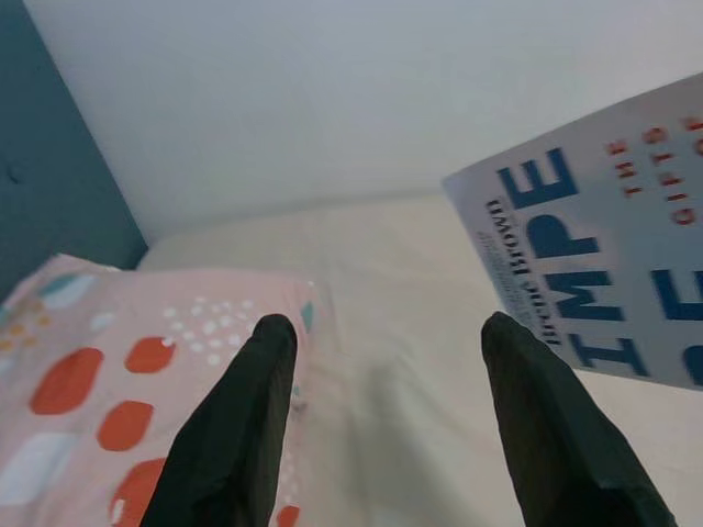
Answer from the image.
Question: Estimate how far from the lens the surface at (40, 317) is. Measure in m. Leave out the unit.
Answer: 0.47

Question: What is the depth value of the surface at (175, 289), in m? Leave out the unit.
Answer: 0.51

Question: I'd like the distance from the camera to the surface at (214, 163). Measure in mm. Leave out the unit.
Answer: 815

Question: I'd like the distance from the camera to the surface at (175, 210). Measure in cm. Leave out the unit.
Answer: 85

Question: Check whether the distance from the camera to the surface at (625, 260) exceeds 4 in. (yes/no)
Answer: Yes.

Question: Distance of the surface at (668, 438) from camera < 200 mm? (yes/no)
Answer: No.

